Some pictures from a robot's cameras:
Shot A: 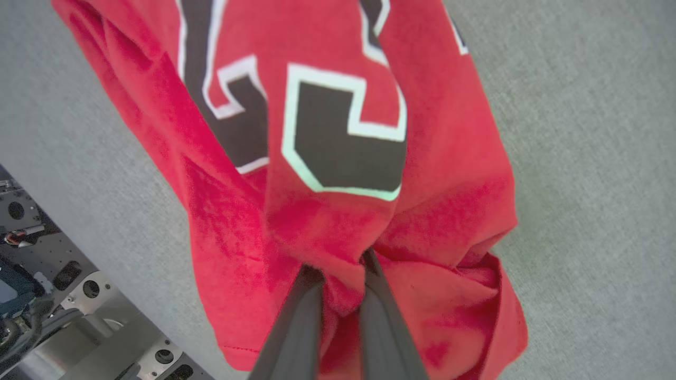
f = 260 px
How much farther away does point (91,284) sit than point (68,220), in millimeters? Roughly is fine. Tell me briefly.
252 mm farther.
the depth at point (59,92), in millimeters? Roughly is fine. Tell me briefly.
Looks like 112 mm.
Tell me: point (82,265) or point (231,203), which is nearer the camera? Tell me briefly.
Point (231,203) is closer to the camera.
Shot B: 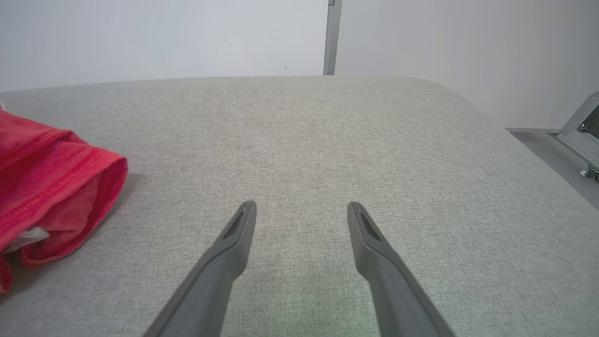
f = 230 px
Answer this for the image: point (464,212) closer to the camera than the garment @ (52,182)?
nope
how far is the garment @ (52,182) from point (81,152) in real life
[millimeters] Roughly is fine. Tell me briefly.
That's roughly 28 mm.
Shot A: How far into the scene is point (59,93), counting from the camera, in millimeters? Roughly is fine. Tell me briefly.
113 mm.
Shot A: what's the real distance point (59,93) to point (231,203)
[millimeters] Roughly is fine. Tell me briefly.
95 mm or so.
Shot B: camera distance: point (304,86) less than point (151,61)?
yep
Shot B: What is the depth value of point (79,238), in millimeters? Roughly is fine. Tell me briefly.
That's 160 mm.
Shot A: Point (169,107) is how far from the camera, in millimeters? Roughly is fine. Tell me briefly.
Its depth is about 105 mm.
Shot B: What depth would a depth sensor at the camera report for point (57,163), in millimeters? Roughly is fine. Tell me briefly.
Looks like 149 mm.
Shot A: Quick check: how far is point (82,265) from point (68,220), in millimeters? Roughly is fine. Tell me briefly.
They're about 367 mm apart.
